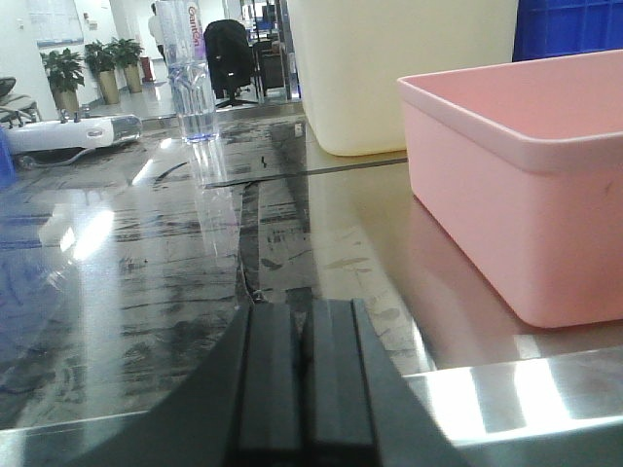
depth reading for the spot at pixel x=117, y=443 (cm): 6.5
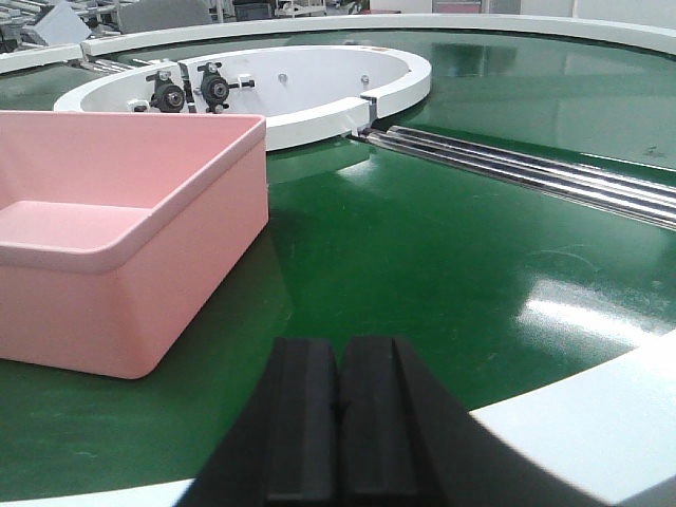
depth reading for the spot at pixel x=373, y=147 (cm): 66.7
